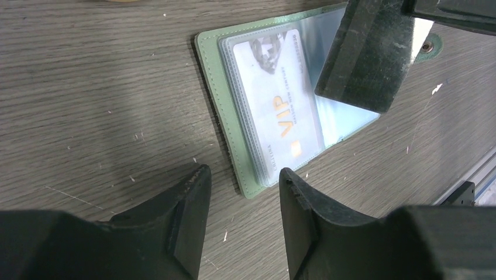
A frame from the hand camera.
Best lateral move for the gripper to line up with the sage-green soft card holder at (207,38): left.
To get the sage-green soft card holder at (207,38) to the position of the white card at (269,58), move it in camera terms 3.5 centimetres right, 0.5 centimetres down and 1.8 centimetres forward.
